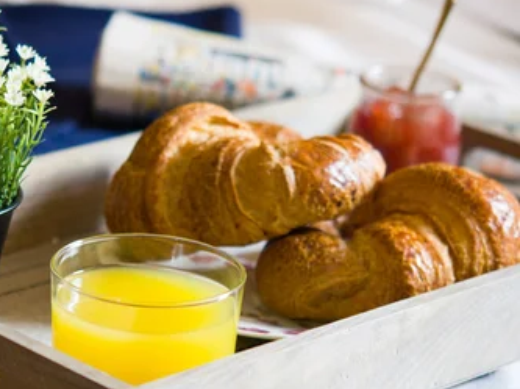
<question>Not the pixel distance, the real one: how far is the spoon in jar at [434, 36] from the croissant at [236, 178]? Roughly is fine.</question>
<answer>Approx. 20 centimeters</answer>
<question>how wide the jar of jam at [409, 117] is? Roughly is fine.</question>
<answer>Approx. 6 centimeters</answer>
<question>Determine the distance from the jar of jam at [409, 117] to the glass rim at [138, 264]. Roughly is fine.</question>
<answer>Approx. 24 centimeters</answer>
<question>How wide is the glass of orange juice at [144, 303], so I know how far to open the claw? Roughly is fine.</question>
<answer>Approx. 8 centimeters</answer>
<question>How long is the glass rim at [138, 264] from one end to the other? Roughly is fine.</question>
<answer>Approx. 8 centimeters</answer>
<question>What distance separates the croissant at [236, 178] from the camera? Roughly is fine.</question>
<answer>Approx. 93 centimeters</answer>
